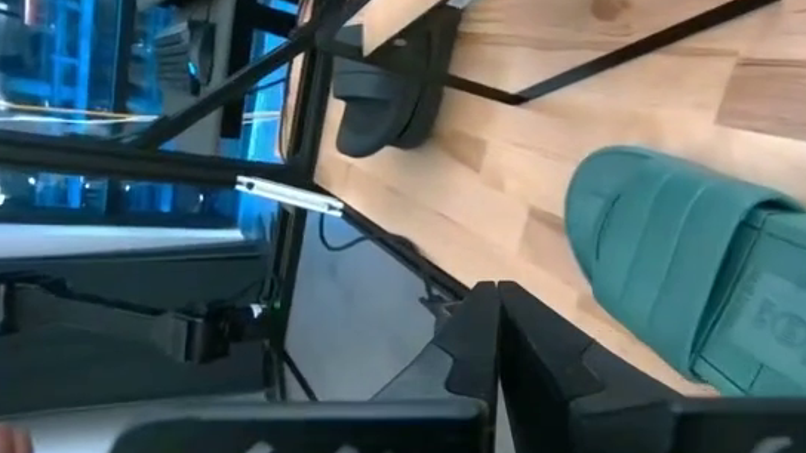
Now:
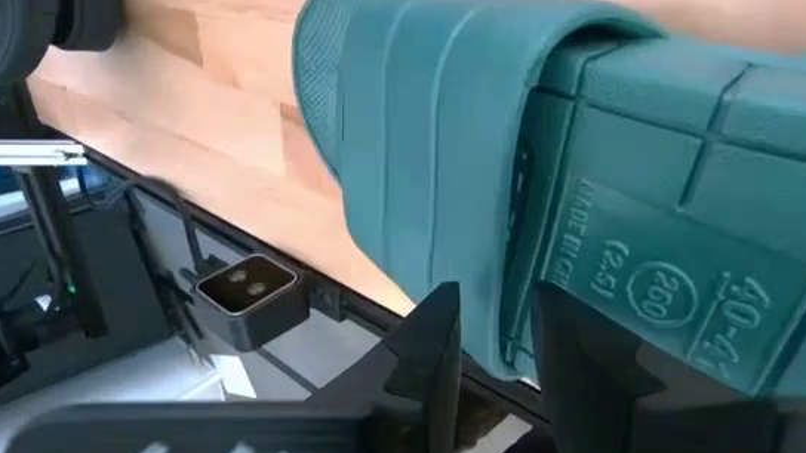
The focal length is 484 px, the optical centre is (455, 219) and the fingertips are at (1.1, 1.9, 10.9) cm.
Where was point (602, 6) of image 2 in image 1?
[777, 193]
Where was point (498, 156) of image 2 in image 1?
[717, 250]
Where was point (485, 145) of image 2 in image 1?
[710, 243]
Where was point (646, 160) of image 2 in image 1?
[793, 260]
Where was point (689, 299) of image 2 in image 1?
out of view
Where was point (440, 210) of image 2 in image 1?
[673, 270]
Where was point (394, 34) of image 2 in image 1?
[660, 187]
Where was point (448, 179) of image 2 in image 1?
[682, 254]
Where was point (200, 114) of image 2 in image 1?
[463, 202]
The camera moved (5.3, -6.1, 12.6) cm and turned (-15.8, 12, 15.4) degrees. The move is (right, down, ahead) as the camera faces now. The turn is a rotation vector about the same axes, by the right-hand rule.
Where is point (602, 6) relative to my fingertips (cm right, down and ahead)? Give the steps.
Same point in image 1: (777, 193)
Lens distortion: small, but the point shifts too little to triangulate reliably
Depth by eye ≈ 10.0 cm
Right of the camera = (x - centre x) · depth / focal length = (602 - 455) · 10.0 / 484 = 3.0 cm
Down from the camera = (y - centre y) · depth / focal length = (6 - 219) · 10.0 / 484 = -4.4 cm
Offset = (right, down, depth) - fingertips = (3.0, -4.4, 10.0) - (1.1, 1.9, 10.9) = (1.9, -6.3, -0.9) cm
Between the fingers? no
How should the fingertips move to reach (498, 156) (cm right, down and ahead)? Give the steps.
Same point in image 1: (717, 250)
Lens distortion: small
Without the rotation = (717, 250) rotated by (15.8, -12, -15.4) degrees = (587, 64)
Disparity in y = 64 - 156 = -92 px
Pixels from centre = 64 - 219 = -155 px
Depth = (focal length · move down - pixels from centre · move ahead) / disparity = (484 · (-6.1) - (-155) · 12.6) / (-92) = (-2952.4 - (-1953)) / (-92) = -999.4 / (-92) = 10.9 cm
Right of the camera = (x - centre x) · depth / focal length = (498 - 455) · 10.9 / 484 = 1.0 cm
Down from the camera = (y - centre y) · depth / focal length = (156 - 219) · 10.9 / 484 = -1.4 cm
Offset = (right, down, depth) - fingertips = (1.0, -1.4, 10.9) - (1.1, 1.9, 10.9) = (-0.1, -3.3, 0.0) cm
Between the fingers? no
